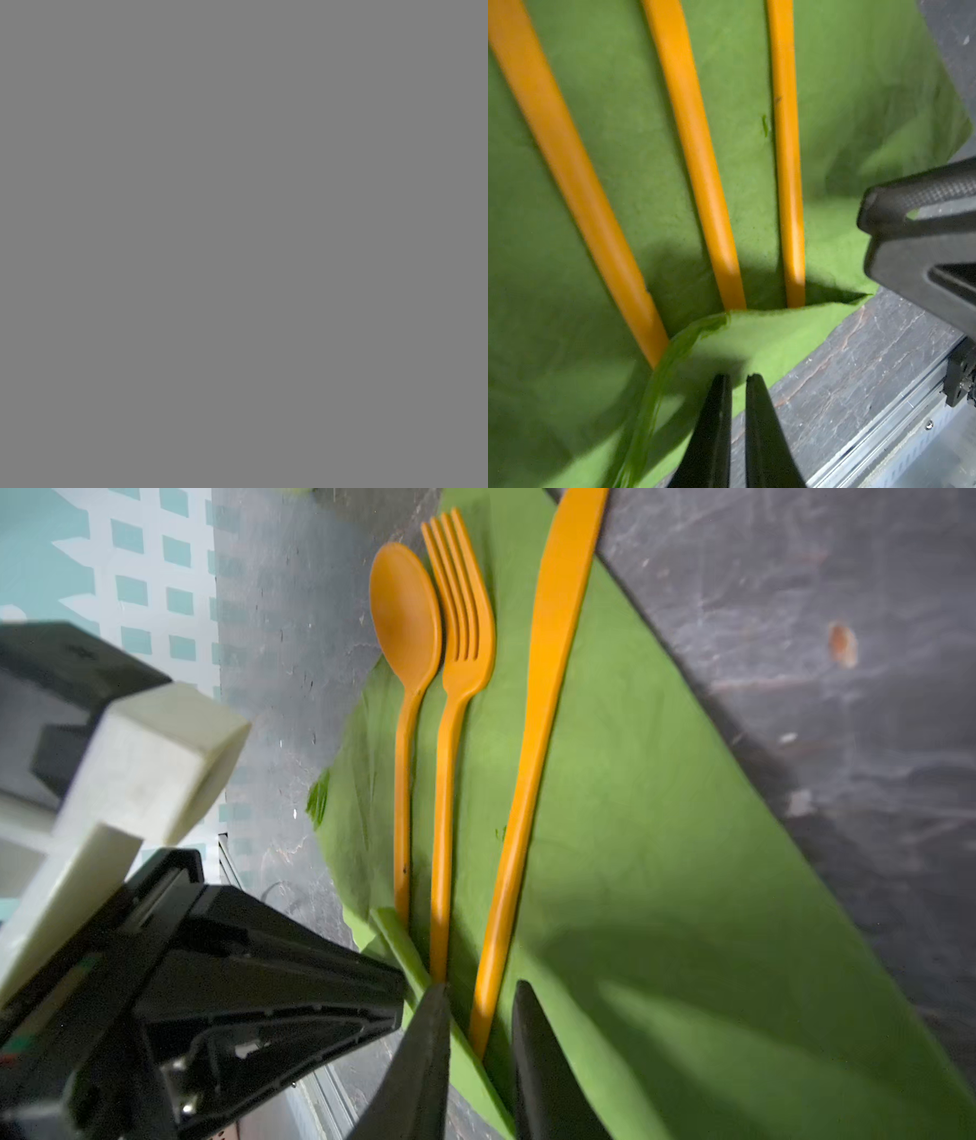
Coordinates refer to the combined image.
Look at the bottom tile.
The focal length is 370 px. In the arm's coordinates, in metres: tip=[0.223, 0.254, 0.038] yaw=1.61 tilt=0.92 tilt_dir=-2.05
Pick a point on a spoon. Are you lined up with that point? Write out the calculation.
Spoon: at (406, 609)
Where the gripper would land, going straight down: (536, 976)
Gap right in the picture ≈ -0.048 m
Gap up in the picture ≈ 0.112 m
Picture right, in the arm's axes = (cos(yaw), sin(yaw)) = (cos(1.61), sin(1.61)) = (-0.039, 0.999)
Picture up, in the arm's axes = (-sin(yaw), cos(yaw)) = (-0.999, -0.039)
Move = gap right * picture right + gap up * picture up = -0.048 * (-0.039, 0.999) + 0.112 * (-0.999, -0.039) = (-0.110, -0.052) m
New position = tip + move = (0.223, 0.254) + (-0.110, -0.052) = (0.113, 0.202) m
Length of the move = sqrt((-0.110)^2 + (-0.052)^2) = 0.122 m
Lined up (within 0.02 m)? 0.122 >= 0.02, so no
